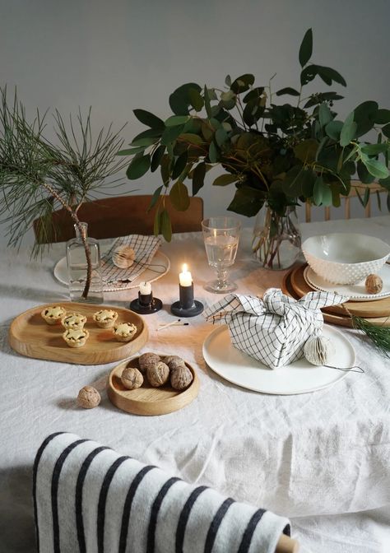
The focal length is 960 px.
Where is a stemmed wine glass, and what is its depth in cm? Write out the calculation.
Position in the image: (220, 250)
Edges: (220, 293), (221, 216)
Apparent span = √((221 - 220)² + (293 - 216)²) = 77 px
Physical span ≈ 15.7 cm
Distance = focal length × physical span / apparent span = 960 × 15.7 / 77 = 195.7 cm
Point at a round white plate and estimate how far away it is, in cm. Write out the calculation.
Position in the image: (279, 376)
Edges: (206, 363), (351, 366)
Apparent span = √((351 - 206)² + (366 - 363)²) = 145 px
Physical span ≈ 25.3 cm
Distance = focal length × physical span / apparent span = 960 × 25.3 / 145 = 167.5 cm
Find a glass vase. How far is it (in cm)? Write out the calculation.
Position in the image: (83, 268)
Edges: (81, 223), (87, 302)
Apparent span = √((87 - 81)² + (302 - 223)²) = 79 px
Physical span ≈ 15.9 cm
Distance = focal length × physical span / apparent span = 960 × 15.9 / 79 = 193.2 cm
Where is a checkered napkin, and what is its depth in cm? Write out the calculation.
Position in the image: (273, 322)
Edges: (207, 319), (347, 298)
Apparent span = √((347 - 207)² + (319 - 298)²) = 142 px
Physical span ≈ 24.9 cm
Distance = focal length × physical span / apparent span = 960 × 24.9 / 142 = 168.3 cm
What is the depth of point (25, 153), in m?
1.82
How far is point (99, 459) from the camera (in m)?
1.38
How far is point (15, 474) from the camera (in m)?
1.49
